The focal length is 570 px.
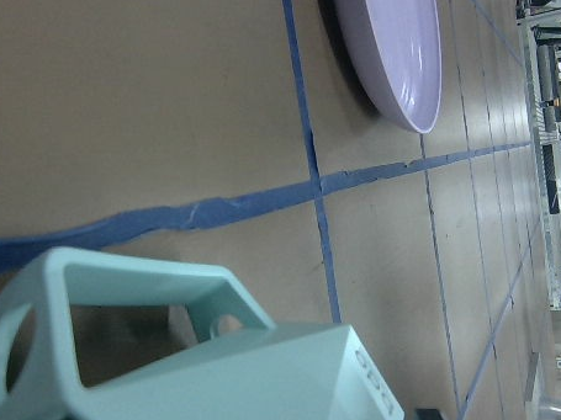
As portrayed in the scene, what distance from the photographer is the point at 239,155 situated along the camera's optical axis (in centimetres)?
23.3

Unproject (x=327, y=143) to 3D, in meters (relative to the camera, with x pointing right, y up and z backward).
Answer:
(0.026, 0.037, -0.315)

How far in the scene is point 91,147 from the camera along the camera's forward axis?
0.162 m

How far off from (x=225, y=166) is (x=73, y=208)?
7.8 cm

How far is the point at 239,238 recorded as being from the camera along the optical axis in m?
0.226

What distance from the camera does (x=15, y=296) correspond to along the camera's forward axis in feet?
0.396

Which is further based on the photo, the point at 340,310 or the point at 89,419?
the point at 340,310

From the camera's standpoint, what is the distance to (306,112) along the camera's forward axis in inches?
11.60

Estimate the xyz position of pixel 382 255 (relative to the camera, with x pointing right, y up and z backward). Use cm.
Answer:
(6.8, -3.0, -37.8)

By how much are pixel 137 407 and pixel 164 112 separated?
0.371ft

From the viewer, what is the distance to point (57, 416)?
0.095m

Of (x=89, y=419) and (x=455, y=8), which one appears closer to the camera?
(x=89, y=419)

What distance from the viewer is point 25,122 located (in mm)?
144

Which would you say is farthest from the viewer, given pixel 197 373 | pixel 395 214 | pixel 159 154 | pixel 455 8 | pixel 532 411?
pixel 532 411

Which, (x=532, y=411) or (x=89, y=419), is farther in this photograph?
(x=532, y=411)

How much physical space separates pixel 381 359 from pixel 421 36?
0.891 ft

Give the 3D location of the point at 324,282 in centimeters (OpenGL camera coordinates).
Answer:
(2.3, -3.7, -29.2)

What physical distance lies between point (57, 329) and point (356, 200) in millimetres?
255

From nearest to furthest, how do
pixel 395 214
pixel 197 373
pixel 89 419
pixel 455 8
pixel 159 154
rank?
pixel 89 419 → pixel 197 373 → pixel 159 154 → pixel 395 214 → pixel 455 8

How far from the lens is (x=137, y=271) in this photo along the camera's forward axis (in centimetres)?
14.0

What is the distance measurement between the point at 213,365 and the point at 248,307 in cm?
4.2

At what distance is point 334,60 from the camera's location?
0.338 meters

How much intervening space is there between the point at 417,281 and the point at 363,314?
129mm
